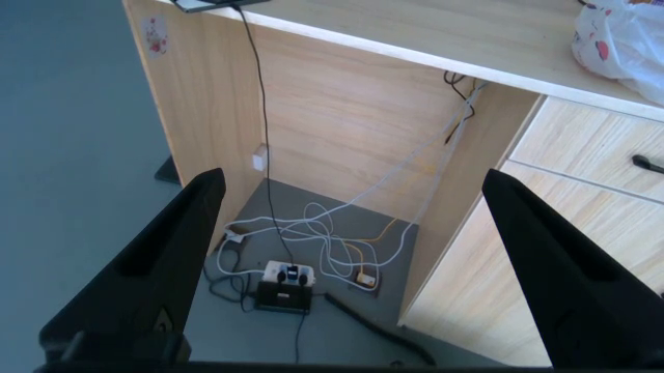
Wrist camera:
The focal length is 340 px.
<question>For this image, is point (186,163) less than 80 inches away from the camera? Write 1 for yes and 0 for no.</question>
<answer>1</answer>
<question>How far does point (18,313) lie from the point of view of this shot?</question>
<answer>1125 millimetres or so.</answer>
